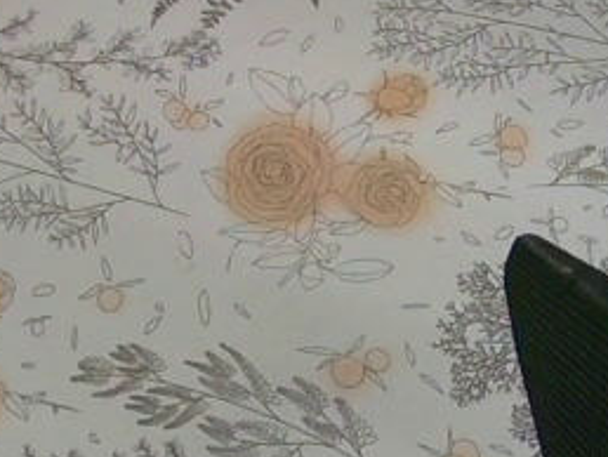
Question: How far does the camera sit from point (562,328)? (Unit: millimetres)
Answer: Point (562,328) sits 127 millimeters from the camera.

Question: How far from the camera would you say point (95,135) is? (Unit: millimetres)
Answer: The camera is separated from point (95,135) by 357 millimeters.

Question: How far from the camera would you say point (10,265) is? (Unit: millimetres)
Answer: The distance between the lens and point (10,265) is 343 millimeters.

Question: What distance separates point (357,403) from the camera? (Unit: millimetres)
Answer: Point (357,403) is at a depth of 325 millimeters.

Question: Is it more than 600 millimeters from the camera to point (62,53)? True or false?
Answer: false

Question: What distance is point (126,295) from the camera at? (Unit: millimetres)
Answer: In this image, the depth of point (126,295) is roughly 338 millimeters.

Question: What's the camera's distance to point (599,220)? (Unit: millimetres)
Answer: Looking through the camera, point (599,220) is about 339 millimeters away.

